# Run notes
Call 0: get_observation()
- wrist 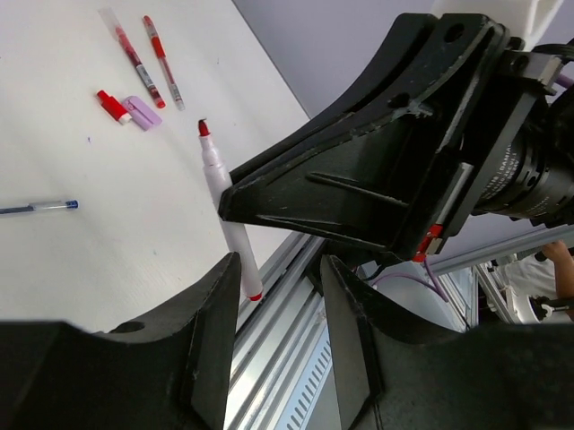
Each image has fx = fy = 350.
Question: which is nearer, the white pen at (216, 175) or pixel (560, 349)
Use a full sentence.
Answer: In the depth comparison of the white pen at (216, 175) and pixel (560, 349), the closer one is pixel (560, 349).

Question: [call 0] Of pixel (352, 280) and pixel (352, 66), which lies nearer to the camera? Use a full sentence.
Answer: Out of pixel (352, 280) and pixel (352, 66), closest to the camera is pixel (352, 280).

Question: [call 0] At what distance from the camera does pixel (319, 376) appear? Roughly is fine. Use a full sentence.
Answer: The range from the camera to pixel (319, 376) is 463 mm.

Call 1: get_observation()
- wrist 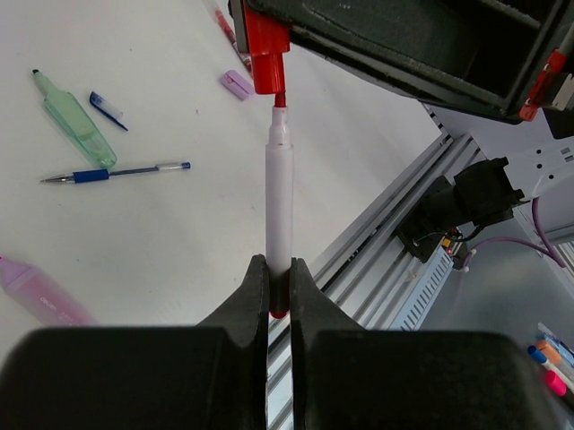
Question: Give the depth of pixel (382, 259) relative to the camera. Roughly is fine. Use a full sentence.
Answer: Pixel (382, 259) lies at roughly 497 mm from the camera.

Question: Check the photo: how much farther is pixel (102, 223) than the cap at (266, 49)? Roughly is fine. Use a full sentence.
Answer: The additional distance from the camera to pixel (102, 223), beyond the cap at (266, 49), is 229 mm.

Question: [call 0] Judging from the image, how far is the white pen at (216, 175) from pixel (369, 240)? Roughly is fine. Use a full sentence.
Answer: The white pen at (216, 175) and pixel (369, 240) are 76 mm apart.

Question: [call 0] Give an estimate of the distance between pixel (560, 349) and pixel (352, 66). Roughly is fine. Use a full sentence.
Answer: The estimated distance from pixel (352, 66) to pixel (560, 349) is 812 mm.

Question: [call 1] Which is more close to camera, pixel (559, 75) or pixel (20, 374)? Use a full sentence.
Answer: Looking at pixel (559, 75) and pixel (20, 374), what sits nearer the lens is pixel (20, 374).

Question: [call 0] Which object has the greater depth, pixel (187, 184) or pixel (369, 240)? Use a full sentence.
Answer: Looking at pixel (187, 184) and pixel (369, 240), the one further back is pixel (187, 184).

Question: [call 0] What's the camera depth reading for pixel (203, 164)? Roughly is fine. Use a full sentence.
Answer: Seen from the camera, pixel (203, 164) lies at a depth of 460 mm.

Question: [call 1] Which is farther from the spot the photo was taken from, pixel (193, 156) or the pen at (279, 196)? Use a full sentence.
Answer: Of the two, pixel (193, 156) and the pen at (279, 196), the farther is pixel (193, 156).

